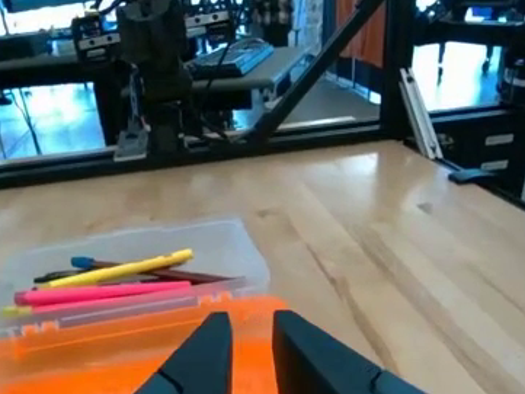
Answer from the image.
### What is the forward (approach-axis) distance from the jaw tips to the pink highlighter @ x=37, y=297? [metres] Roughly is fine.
0.24 m.

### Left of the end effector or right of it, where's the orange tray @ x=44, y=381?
Left.

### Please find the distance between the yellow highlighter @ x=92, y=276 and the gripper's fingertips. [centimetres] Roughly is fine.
31 cm.

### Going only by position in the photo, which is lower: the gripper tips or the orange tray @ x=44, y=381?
The orange tray @ x=44, y=381.

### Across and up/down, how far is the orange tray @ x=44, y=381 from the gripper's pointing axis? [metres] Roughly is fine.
Left: 0.12 m; down: 0.14 m.

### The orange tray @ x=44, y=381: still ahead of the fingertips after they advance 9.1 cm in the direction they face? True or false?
True.

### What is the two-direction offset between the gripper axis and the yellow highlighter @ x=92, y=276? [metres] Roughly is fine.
Left: 0.11 m; down: 0.11 m.

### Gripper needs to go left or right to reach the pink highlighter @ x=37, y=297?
Left.

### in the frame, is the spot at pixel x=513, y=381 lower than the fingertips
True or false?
True.

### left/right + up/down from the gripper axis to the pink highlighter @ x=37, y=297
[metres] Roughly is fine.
Left: 0.15 m; down: 0.11 m.

